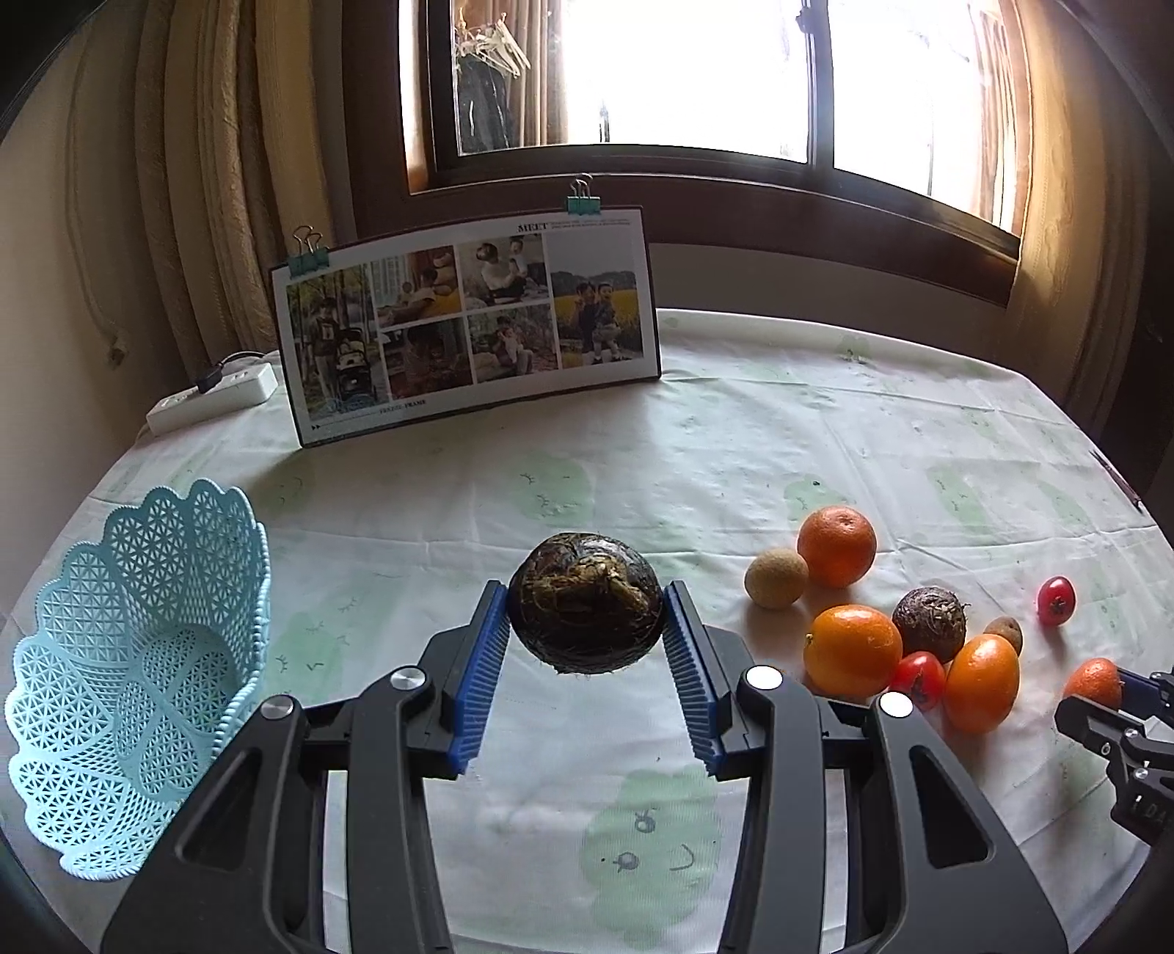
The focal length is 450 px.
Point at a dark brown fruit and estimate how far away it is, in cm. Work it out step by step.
Location: (585, 597)
Opposite edges: (507, 603), (661, 603)
Apparent size = 661 − 507 = 154 px
Physical size ≈ 3.9 cm
Depth = focal length × physical size / apparent size = 450 × 3.9 / 154 = 11.4 cm
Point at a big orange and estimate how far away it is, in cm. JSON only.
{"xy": [853, 643], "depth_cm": 13.4}
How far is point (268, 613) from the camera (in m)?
0.126
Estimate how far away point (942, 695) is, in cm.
11.8
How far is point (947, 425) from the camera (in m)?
0.299
